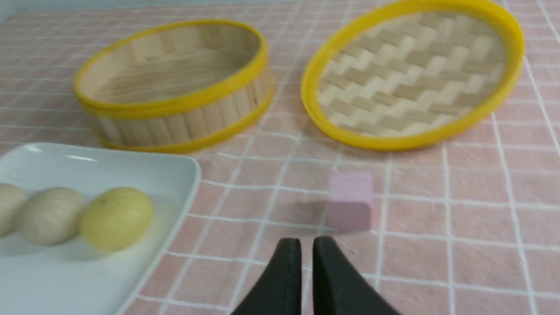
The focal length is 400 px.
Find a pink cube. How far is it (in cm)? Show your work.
Position in the image: (348, 207)
Edge pixels: (349, 173), (349, 231)
Apparent size = 231 - 173 = 58 px
Real size: about 4.6 cm
Depth = focal length * real size / apparent size = 400 * 4.6 / 58 = 31.7 cm
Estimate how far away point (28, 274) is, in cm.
32.3
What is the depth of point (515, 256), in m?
0.282
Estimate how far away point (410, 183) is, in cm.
35.1
